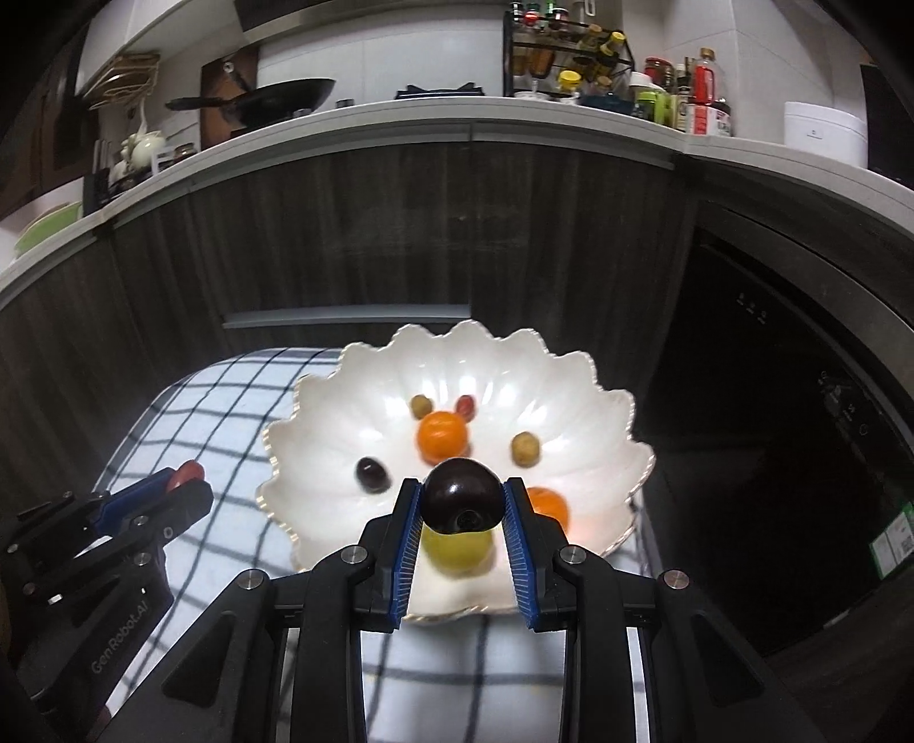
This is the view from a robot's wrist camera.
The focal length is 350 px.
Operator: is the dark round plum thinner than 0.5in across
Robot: no
